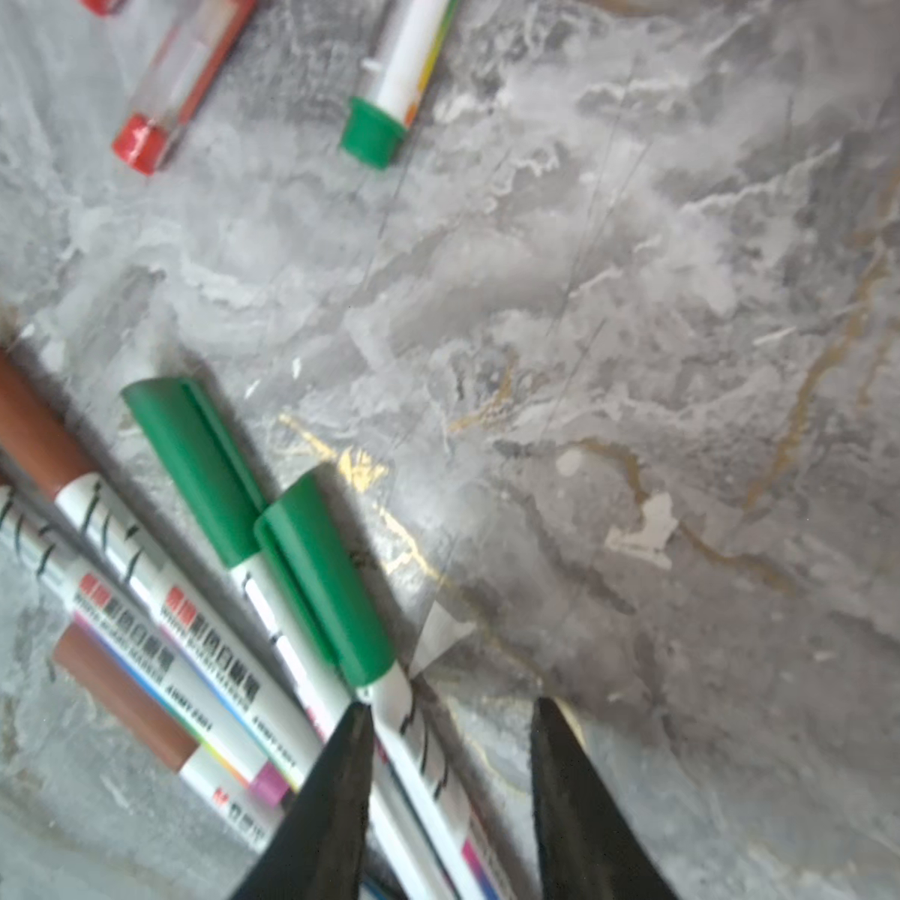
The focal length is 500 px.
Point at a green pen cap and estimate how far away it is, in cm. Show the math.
Location: (301, 529)
Endpoints: (281, 496), (368, 683)
Size in the image = sqrt((368 - 281)^2 + (683 - 496)^2) = 206 px
Actual size: about 4.0 cm
Distance from the camera = focal length * actual size / size in the image = 500 * 4.0 / 206 = 9.7 cm
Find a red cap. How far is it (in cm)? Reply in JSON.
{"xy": [141, 142], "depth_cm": 9.8}
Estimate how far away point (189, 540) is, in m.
0.12
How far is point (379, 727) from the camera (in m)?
0.10
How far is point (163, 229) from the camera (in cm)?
10.7
